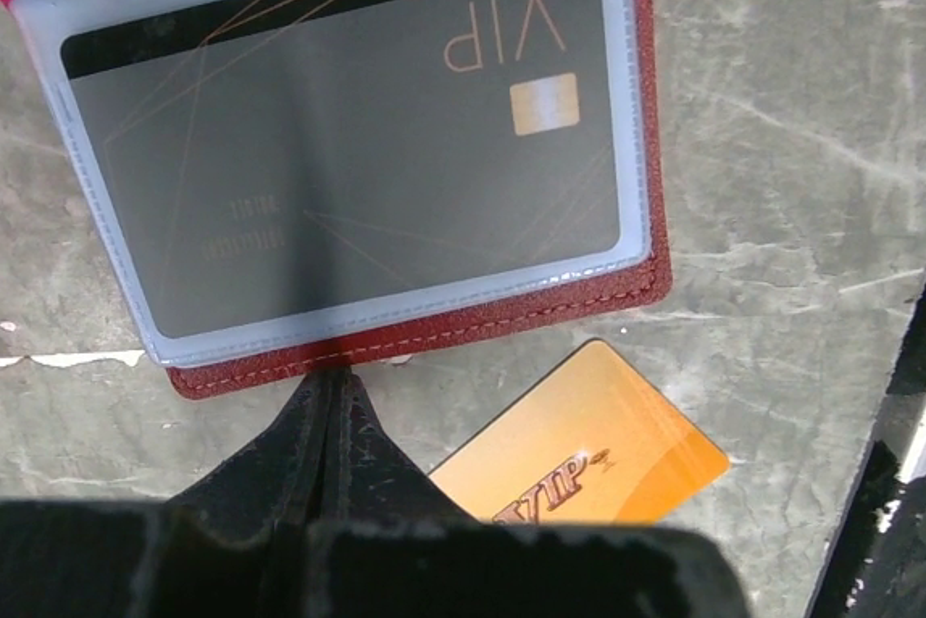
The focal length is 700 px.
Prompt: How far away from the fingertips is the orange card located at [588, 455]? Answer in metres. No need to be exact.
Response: 0.06 m

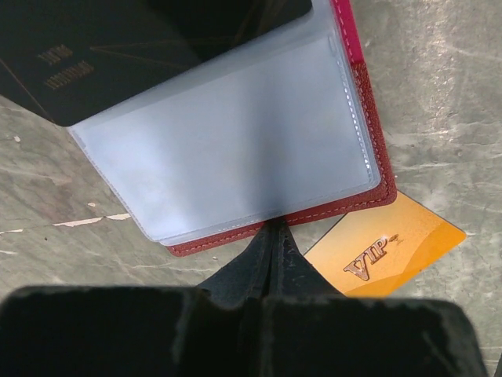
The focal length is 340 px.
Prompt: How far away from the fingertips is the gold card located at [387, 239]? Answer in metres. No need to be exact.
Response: 0.05 m

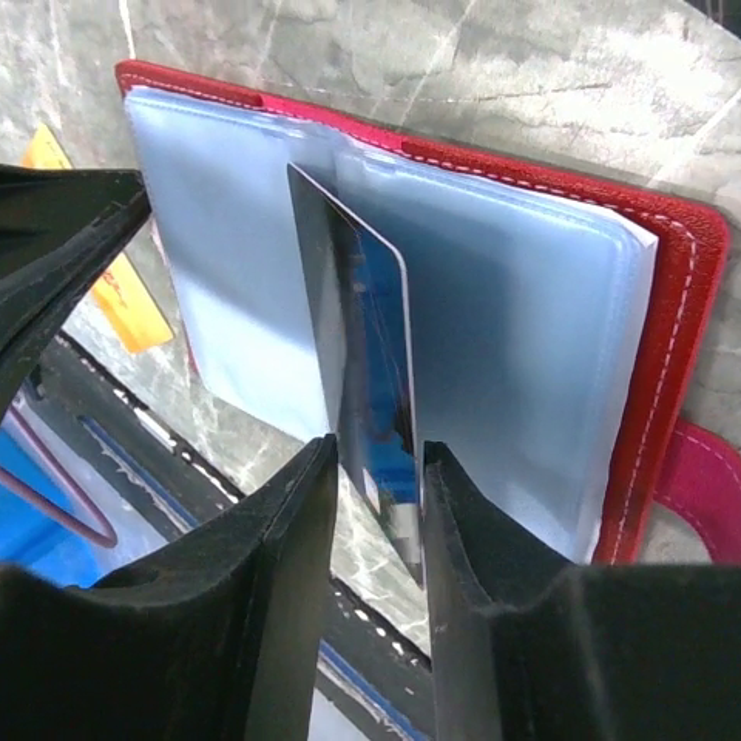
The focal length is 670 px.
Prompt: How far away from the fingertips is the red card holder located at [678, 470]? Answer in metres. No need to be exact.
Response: 0.06 m

